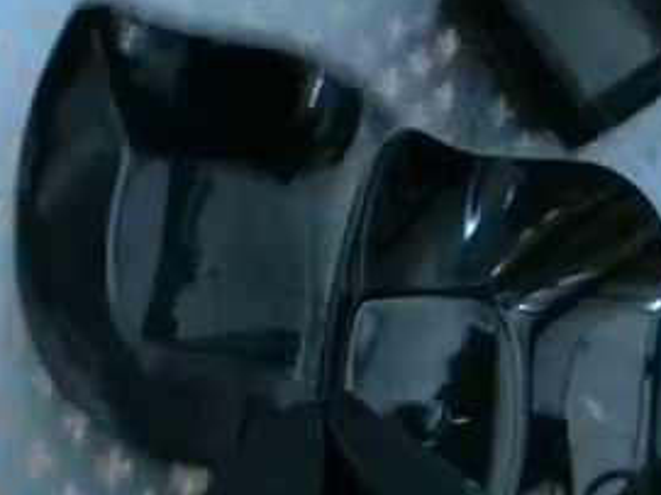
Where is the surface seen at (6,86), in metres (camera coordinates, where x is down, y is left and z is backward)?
(-0.035, 0.070, -0.163)

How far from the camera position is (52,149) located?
0.148 m

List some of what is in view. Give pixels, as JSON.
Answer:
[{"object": "glossy black shallow dish", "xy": [520, 362]}]

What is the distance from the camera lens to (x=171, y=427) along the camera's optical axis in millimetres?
141

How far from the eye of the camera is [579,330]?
0.144 m

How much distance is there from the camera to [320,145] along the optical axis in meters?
0.166

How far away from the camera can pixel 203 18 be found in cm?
18.9

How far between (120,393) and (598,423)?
0.278ft

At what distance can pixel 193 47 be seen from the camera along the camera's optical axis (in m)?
0.157

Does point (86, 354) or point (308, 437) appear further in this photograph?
point (86, 354)

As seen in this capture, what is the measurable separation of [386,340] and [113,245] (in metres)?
0.055

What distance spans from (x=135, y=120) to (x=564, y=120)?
0.338 ft

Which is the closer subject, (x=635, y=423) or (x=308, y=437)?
(x=308, y=437)

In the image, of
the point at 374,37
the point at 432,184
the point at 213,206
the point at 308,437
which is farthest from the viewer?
the point at 374,37

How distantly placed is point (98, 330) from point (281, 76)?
6.3 centimetres

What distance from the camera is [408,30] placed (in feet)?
0.697

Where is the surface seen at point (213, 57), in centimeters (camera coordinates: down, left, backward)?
(-3.8, 2.4, -15.8)

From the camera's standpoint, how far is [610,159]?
221mm
